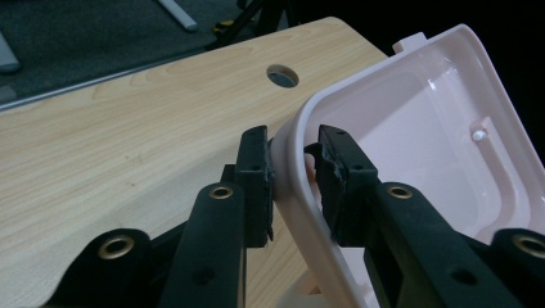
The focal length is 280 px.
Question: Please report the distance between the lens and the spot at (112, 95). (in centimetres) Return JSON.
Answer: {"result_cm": 30}

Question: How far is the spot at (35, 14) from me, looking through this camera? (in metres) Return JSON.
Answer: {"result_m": 1.20}

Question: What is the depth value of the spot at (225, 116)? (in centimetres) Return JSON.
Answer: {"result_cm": 33}

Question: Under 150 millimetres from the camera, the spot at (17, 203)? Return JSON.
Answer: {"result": false}

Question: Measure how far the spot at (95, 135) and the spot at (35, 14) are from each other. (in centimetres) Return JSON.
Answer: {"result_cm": 140}

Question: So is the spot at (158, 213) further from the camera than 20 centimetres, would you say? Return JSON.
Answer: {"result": true}

